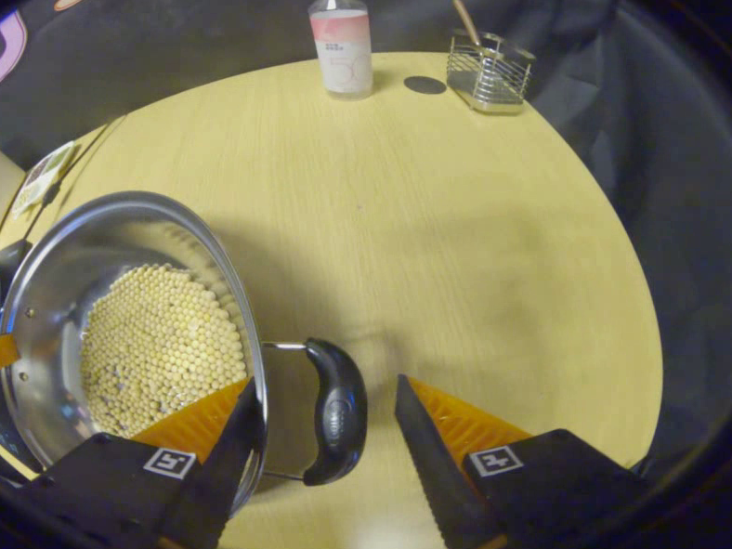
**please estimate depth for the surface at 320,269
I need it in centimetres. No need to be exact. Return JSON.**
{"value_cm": 22}

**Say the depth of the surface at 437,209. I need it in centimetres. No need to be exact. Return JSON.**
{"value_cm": 24}

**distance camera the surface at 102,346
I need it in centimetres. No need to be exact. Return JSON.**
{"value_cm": 18}

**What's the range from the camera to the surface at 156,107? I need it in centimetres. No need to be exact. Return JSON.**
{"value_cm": 33}

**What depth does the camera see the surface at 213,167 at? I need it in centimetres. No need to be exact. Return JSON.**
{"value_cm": 26}

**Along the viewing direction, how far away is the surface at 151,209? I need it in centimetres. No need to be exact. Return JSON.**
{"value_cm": 15}

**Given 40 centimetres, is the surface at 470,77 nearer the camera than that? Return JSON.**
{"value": true}

